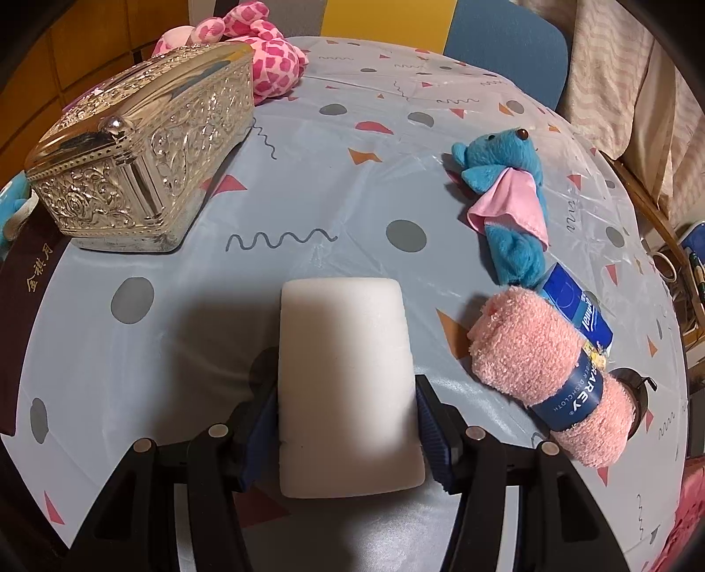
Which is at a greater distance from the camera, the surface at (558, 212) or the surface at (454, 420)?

surface at (558, 212)

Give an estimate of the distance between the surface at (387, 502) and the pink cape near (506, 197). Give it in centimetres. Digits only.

19.4

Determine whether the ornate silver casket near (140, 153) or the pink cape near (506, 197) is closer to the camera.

ornate silver casket

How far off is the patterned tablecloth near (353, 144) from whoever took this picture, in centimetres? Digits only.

20.5

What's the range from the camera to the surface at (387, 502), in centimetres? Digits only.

9.3

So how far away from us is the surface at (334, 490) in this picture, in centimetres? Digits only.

8.2

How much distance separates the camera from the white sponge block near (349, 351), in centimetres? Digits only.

10.2

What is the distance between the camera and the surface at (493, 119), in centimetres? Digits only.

25.6

